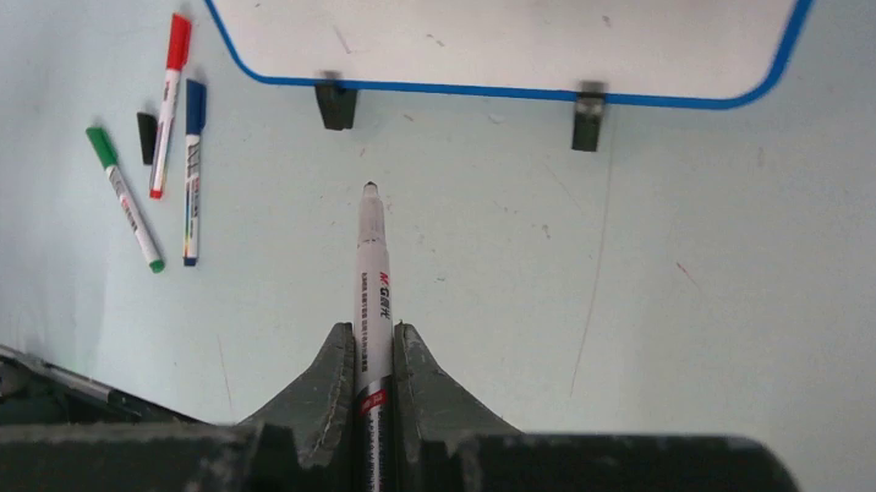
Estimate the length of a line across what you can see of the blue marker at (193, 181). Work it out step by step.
Physical size ≈ 13.9 cm
Edge pixels: (192, 266), (196, 81)
Size in the image = sqrt((196 - 192)^2 + (266 - 81)^2) = 185 px
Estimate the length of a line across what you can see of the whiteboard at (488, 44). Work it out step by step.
Physical size ≈ 29.8 cm
Edge pixels: (226, 44), (793, 44)
Size in the image = 793 - 226 = 567 px
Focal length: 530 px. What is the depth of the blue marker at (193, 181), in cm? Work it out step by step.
Depth = focal length * physical size / size in the image = 530 * 13.9 / 185 = 39.8 cm
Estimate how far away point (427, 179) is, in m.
0.326
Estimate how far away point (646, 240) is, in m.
0.275
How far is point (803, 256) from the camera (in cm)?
24.7
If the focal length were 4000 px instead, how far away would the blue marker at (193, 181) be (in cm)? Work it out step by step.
Depth = focal length * physical size / size in the image = 4000 * 13.9 / 185 = 300.5 cm
